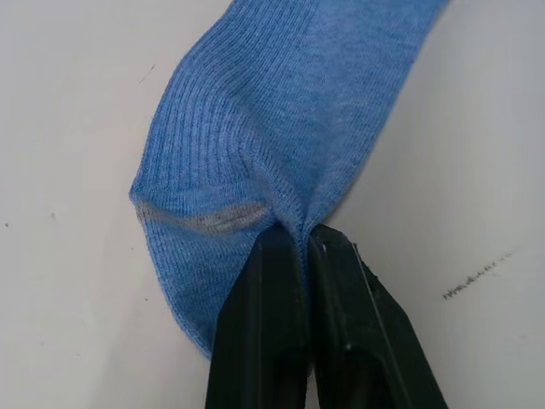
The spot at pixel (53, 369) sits 4 inches from the camera.
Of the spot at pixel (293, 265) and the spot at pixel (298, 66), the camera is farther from the spot at pixel (298, 66).
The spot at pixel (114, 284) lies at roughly 4 inches from the camera.
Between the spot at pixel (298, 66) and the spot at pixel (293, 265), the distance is 3 inches.
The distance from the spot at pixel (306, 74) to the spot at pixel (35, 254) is 4 inches.
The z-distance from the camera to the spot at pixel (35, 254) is 5 inches.
